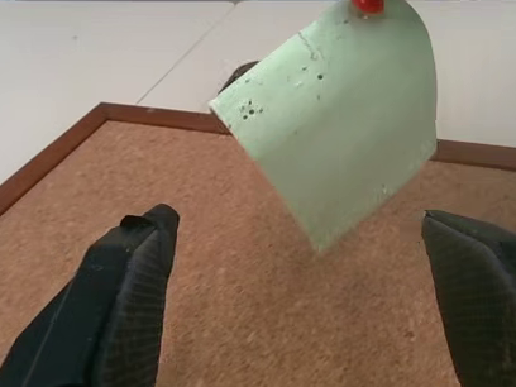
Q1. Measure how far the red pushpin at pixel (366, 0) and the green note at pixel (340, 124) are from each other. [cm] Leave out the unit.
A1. 2.9

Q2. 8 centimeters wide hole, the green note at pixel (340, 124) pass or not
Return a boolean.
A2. true

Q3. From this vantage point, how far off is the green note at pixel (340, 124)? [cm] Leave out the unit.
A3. 12.0

